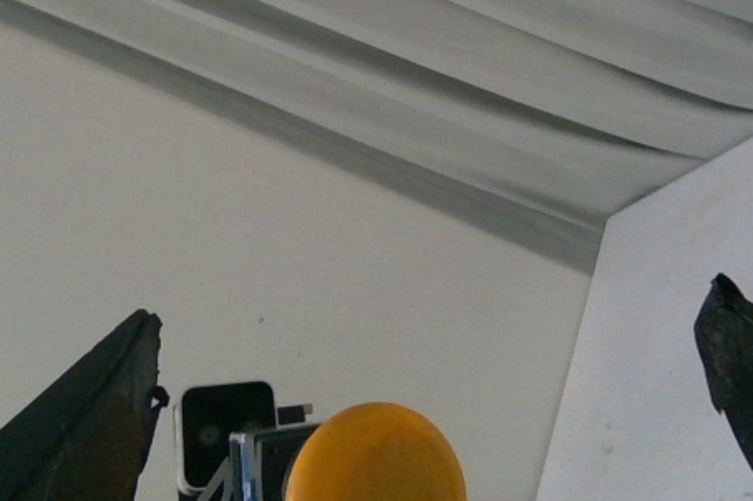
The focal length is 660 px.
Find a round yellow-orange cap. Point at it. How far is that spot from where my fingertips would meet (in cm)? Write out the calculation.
Where the fingertips would meet: pixel (399, 312), depth ≈ 10.0 cm
Round yellow-orange cap: pixel (377, 480), depth ≈ 11.9 cm
Forward = object depth - fingertip depth = 11.9 - 10.0 = 1.9 cm
Right of the fingertips ≈ -0.2 cm
Down from the fingertips ≈ 3.5 cm
Total distance = sqrt(forward^2 + right^2 + down^2) = sqrt(1.9^2 + (-0.2)^2 + 3.5^2) = 4.0 cm
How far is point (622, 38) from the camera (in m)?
0.583
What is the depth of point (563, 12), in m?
0.575
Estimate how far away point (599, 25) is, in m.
0.576
